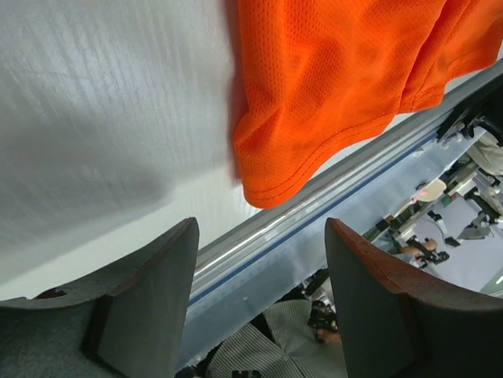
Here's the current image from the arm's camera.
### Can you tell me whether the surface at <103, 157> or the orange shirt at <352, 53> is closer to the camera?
surface at <103, 157>

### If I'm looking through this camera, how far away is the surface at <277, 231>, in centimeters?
31.2

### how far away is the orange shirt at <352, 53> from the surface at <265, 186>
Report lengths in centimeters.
7.0

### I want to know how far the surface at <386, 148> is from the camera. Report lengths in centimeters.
33.0

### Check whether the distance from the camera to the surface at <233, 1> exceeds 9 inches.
no

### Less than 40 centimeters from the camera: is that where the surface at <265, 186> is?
yes

